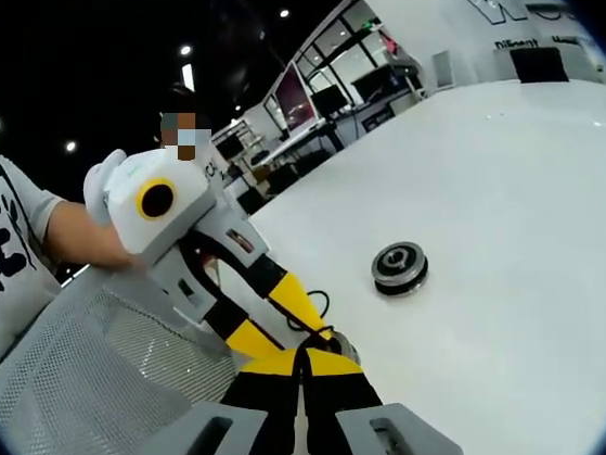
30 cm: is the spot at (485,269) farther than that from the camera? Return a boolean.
False
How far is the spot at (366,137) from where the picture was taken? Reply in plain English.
I'd estimate 68.5 cm.
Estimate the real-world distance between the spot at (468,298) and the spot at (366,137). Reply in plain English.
About 67.1 cm apart.
